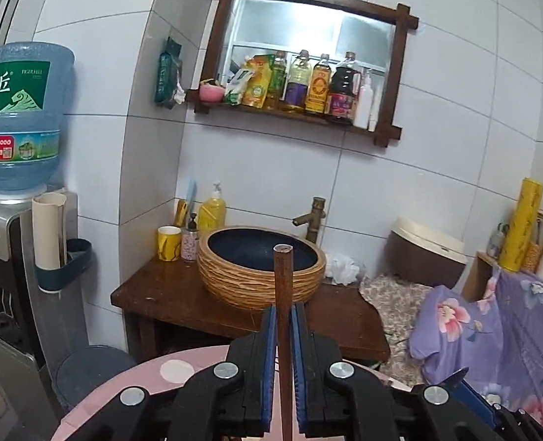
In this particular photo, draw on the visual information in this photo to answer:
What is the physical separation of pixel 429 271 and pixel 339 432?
3.117 feet

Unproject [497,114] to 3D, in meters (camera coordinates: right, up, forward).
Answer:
(0.912, 0.447, 0.928)

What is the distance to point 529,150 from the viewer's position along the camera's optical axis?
93.9cm

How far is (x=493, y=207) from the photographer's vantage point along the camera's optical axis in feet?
3.365

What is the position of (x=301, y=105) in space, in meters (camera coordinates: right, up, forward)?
(0.096, 0.376, 0.942)

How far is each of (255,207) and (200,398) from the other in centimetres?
106.6

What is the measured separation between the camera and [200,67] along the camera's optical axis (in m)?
1.004

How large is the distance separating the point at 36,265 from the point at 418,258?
108.5 cm

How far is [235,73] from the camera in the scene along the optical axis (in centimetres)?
100.6

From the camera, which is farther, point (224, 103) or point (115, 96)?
point (224, 103)

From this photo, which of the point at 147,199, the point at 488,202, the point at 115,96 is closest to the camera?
the point at 115,96

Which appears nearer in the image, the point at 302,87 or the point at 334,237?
the point at 302,87

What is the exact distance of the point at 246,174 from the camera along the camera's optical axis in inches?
43.29

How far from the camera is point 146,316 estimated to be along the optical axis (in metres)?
0.771

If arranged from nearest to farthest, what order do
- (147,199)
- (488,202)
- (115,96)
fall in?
1. (115,96)
2. (147,199)
3. (488,202)

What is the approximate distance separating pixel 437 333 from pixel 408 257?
29.2 centimetres

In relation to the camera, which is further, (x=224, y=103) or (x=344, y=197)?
(x=344, y=197)

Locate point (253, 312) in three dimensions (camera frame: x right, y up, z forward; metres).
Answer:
(-0.050, -0.246, 0.783)

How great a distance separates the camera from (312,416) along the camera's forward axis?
0.207 feet

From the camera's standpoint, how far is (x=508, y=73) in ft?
2.857

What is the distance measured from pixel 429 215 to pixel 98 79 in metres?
1.217

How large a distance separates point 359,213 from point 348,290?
0.948ft

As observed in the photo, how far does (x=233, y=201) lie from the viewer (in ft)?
3.696
